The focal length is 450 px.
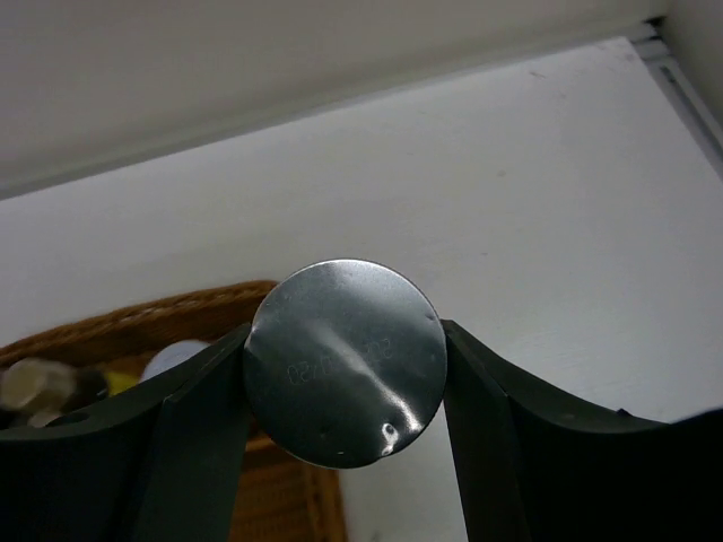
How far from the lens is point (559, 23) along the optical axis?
19.42 inches

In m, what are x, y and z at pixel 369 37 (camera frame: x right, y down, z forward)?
(0.007, -0.252, 0.470)

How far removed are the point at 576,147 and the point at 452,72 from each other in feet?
0.55

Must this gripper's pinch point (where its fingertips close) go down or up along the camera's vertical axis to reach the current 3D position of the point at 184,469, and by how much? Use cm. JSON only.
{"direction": "down", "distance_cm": 1.9}

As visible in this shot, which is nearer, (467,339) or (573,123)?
(467,339)

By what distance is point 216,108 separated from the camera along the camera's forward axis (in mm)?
517

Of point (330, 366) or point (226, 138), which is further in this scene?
point (226, 138)

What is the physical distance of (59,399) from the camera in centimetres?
26.2

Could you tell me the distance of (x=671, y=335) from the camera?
35.9 centimetres

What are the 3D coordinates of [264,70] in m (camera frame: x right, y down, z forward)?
(-0.108, -0.223, 0.482)

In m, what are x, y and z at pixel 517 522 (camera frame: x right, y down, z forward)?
(0.027, 0.043, 0.076)

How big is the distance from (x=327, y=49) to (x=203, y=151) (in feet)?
0.60

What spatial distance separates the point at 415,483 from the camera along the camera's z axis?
343 mm

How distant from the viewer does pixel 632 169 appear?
16.76 inches

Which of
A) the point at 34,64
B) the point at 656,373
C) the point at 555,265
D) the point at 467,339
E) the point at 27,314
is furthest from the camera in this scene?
the point at 27,314

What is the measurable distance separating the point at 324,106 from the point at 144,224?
24.4 centimetres

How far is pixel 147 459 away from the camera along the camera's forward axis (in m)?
0.07

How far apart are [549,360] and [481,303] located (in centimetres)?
7.3

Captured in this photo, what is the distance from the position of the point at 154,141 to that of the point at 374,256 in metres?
0.32

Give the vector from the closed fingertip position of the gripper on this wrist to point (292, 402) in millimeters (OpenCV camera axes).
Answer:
(-14, 15, -29)

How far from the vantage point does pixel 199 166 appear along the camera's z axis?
0.51 meters

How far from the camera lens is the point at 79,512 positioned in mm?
58

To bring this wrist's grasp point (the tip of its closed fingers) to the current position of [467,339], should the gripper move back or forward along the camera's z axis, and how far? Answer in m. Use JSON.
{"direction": "back", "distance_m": 0.026}

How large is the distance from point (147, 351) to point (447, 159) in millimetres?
349

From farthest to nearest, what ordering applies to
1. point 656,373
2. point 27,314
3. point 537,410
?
point 27,314
point 656,373
point 537,410

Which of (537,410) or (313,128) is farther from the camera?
(313,128)

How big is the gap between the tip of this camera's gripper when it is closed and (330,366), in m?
0.03
